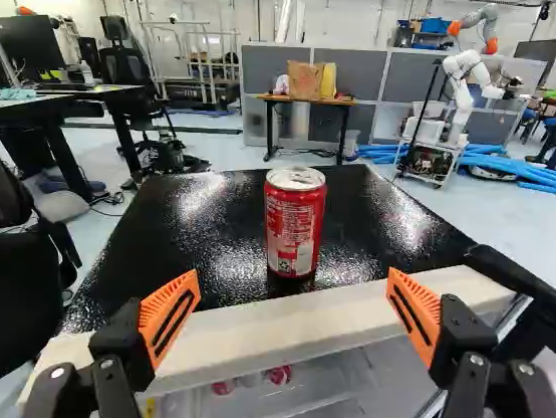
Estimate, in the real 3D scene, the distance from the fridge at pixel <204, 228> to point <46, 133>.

~6.5 ft

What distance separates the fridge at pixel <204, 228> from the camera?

~1.1 ft

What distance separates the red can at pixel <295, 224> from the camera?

~0.7 ft

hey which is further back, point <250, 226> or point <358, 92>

point <358, 92>

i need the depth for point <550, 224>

~6.1 ft

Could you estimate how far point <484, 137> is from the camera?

~9.8 ft

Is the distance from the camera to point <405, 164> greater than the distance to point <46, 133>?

yep

